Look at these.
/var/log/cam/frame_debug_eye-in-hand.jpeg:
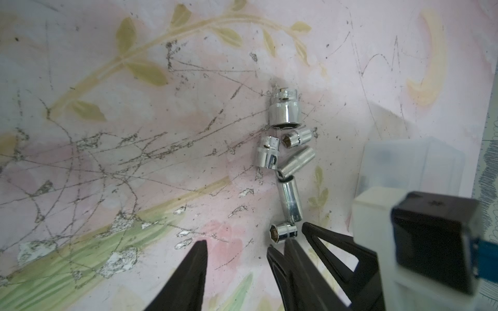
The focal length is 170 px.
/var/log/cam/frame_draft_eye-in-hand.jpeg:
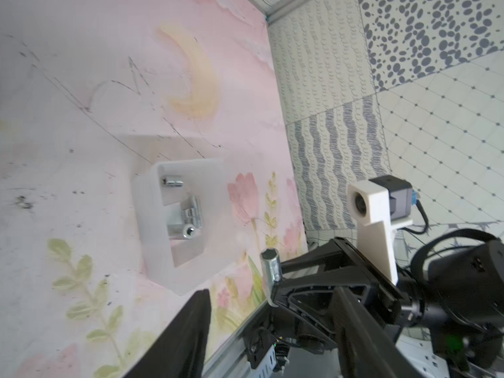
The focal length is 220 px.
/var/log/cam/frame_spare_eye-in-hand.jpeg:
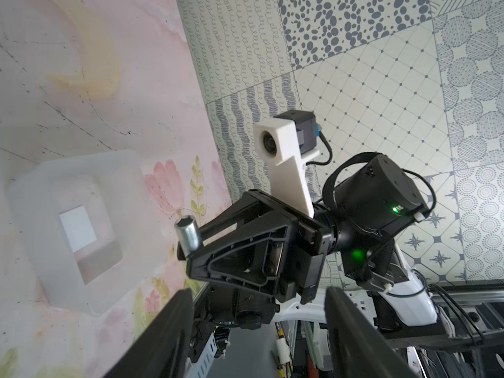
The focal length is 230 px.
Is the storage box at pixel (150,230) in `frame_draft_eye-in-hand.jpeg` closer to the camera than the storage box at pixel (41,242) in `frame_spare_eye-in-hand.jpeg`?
No.
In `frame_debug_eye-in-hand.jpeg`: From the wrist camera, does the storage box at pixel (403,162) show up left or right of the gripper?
Right.
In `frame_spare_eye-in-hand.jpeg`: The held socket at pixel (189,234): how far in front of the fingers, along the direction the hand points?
5.8 centimetres.
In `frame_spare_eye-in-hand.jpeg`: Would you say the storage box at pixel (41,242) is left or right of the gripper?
Left.
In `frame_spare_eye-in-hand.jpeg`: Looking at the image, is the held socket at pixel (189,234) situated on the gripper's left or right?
Left.
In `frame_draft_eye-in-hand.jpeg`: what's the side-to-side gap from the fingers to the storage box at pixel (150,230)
14.7 centimetres to the left.
